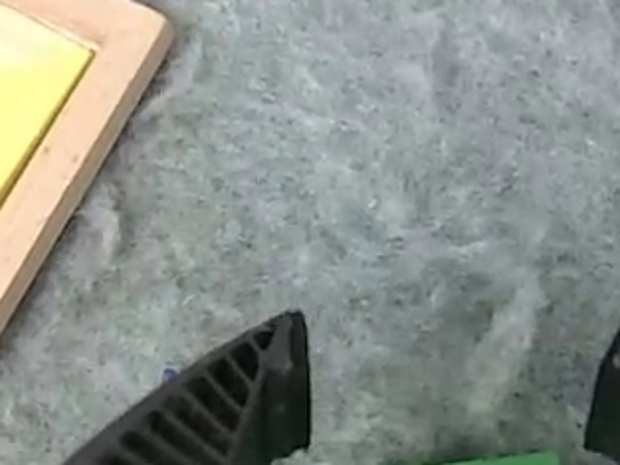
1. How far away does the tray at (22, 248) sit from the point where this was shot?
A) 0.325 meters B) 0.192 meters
B
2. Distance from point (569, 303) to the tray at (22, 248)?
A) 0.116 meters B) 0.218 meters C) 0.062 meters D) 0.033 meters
A
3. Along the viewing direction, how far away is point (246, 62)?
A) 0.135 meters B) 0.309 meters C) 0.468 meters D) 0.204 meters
D
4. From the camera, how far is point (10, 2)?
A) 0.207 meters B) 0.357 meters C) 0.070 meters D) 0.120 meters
A
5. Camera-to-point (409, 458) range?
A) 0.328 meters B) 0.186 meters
B
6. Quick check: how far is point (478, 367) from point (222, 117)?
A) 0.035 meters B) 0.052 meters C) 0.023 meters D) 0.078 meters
D
